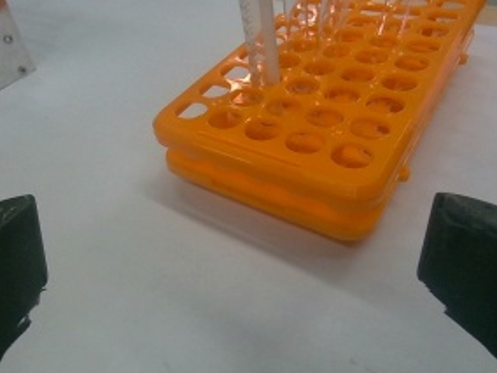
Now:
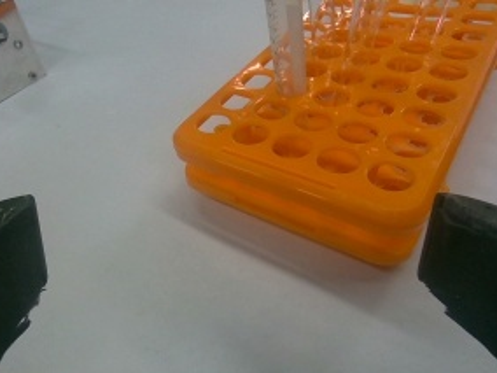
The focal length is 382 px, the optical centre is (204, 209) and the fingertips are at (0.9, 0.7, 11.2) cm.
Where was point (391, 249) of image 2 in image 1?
[353, 224]
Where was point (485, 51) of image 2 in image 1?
[446, 45]
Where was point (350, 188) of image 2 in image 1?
[315, 166]
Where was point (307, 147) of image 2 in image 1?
[276, 131]
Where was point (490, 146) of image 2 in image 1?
[454, 134]
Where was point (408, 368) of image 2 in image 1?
[368, 333]
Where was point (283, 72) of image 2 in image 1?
[259, 65]
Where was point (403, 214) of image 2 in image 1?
[362, 189]
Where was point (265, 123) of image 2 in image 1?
[239, 109]
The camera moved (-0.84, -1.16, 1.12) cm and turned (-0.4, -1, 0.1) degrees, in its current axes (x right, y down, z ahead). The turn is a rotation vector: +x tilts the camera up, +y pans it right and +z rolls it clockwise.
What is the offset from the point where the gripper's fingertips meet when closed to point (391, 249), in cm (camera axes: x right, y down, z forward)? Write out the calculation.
Same point in image 1: (353, 224)
Lens distortion: small
Corrected for the turn = (353, 224) rotated by (0.4, 1, -0.1) degrees = (361, 221)
Disparity in x = 361 − 391 = -30 px
Pixels from centre = 361 − 204 = 157 px
Depth = (focal length × move right − pixels from centre × move ahead) ÷ disparity = (382 × (-0.84) − 157 × 1.12) ÷ (-30) = (-320.88 − 175.84) ÷ (-30) = -496.72 ÷ (-30) = 16.6 cm
Right of the camera = (x − centre x) × depth ÷ focal length = (391 − 204) × 16.6 ÷ 382 = 8.1 cm
Down from the camera = (y − centre y) × depth ÷ focal length = (249 − 209) × 16.6 ÷ 382 = 1.7 cm
Offset = (right, down, depth) − fingertips = (8.1, 1.7, 16.6) − (0.9, 0.7, 11.2) = (7.2, 1.0, 5.4) cm
Is that point where the fingertips would close? no
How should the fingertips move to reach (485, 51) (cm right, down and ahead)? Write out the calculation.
Same point in image 1: (446, 45)
Lens distortion: small
Corrected for the turn = (446, 45) rotated by (0.4, 1, -0.1) degrees = (456, 40)
Disparity in x = 456 − 485 = -29 px
Pixels from centre = 456 − 204 = 252 px
Depth = (focal length × move right − pixels from centre × move ahead) ÷ disparity = (382 × (-0.84) − 252 × 1.12) ÷ (-29) = (-320.88 − 282.24) ÷ (-29) = -603.12 ÷ (-29) = 20.8 cm
Right of the camera ≈ 15.5 cm
Down from the camera ≈ -8.7 cm
Offset = (right, down, depth) − fingertips = (15.5, -8.7, 20.8) − (0.9, 0.7, 11.2) = (14.6, -9.4, 9.6) cm
Is that point where the fingertips would close? no
